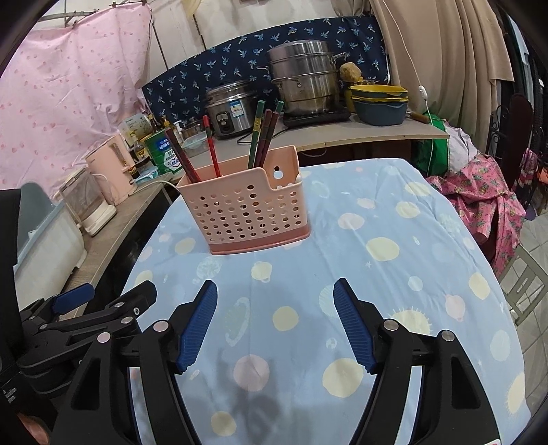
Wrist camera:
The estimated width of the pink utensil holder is 0.178 metres.
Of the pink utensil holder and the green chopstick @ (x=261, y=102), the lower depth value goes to the green chopstick.
